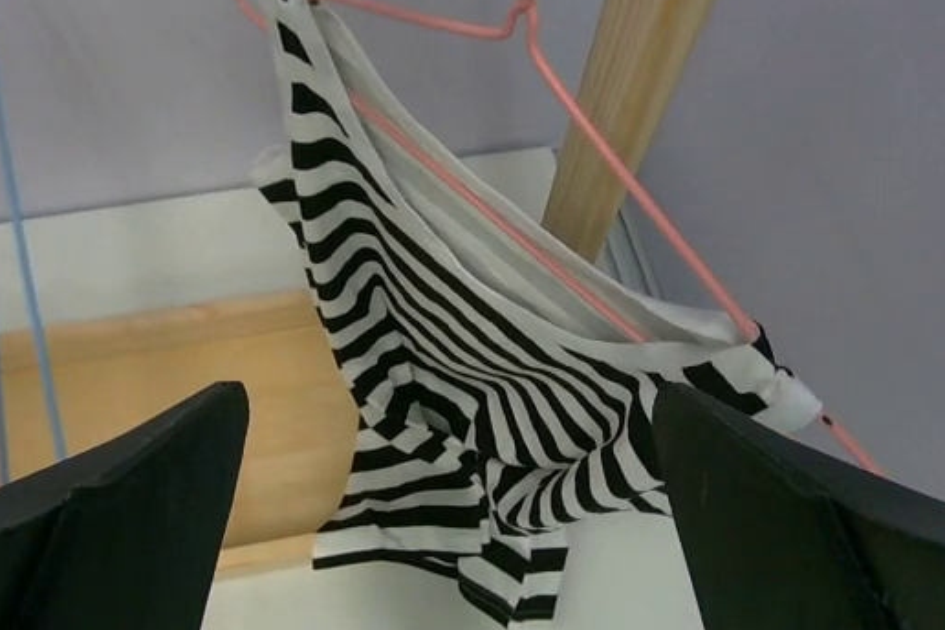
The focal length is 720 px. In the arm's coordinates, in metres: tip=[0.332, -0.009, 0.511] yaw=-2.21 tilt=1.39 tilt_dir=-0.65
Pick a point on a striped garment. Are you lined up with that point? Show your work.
Striped garment: at (504, 398)
Going straight down, the gripper lands at: (440, 626)
Error right in the picture ≈ 0.048 m
Error up in the picture ≈ 0.148 m
Picture right, in the arm's axes = (cos(yaw), sin(yaw)) = (cos(-2.21), sin(-2.21)) = (-0.597, -0.803)
Picture up, in the arm's axes = (-sin(yaw), cos(yaw)) = (0.803, -0.597)
Move = error right · picture right + error up · picture up = 0.048 · (-0.597, -0.803) + 0.148 · (0.803, -0.597) = (0.090, -0.127) m
Goal = tip + move = (0.332, -0.009) + (0.090, -0.127) = (0.422, -0.136) m
Length of the move = √(0.090² + (-0.127)²) = 0.156 m
Lined up (within 0.02 m)? 0.156 ≥ 0.02, so no
